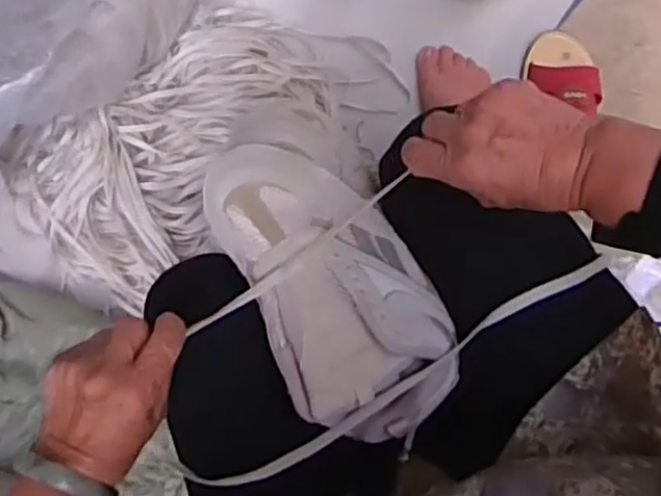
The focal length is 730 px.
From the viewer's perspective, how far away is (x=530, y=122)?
420 millimetres

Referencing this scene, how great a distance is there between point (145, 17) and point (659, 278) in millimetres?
673

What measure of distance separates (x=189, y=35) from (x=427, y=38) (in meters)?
0.29

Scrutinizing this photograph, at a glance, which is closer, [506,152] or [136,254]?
[506,152]

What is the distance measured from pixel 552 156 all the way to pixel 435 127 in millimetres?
74

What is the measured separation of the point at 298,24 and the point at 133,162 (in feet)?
0.89

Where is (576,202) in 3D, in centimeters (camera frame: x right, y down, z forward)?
(14.0, -2.6, 41.5)

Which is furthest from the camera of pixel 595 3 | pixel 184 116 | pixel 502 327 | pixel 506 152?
pixel 595 3

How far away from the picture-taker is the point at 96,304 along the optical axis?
97.6cm

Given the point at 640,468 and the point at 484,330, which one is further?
the point at 484,330

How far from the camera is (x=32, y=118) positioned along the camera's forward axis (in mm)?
732

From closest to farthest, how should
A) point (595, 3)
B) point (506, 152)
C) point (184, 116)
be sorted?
point (506, 152) < point (184, 116) < point (595, 3)

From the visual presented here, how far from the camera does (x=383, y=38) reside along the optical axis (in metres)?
0.91

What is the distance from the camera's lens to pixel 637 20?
90.6cm

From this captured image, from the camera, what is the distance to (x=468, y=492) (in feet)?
1.17

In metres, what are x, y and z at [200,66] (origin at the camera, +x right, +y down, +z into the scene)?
(-0.158, -0.221, 0.888)

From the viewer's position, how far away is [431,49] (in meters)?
0.91

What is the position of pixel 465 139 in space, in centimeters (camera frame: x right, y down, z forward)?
(7.8, -6.2, 41.8)

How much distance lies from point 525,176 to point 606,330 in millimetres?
140

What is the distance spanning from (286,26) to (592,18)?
0.39 m

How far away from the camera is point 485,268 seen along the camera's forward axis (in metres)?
0.77

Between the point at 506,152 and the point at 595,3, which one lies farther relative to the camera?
the point at 595,3

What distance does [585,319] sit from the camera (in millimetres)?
487
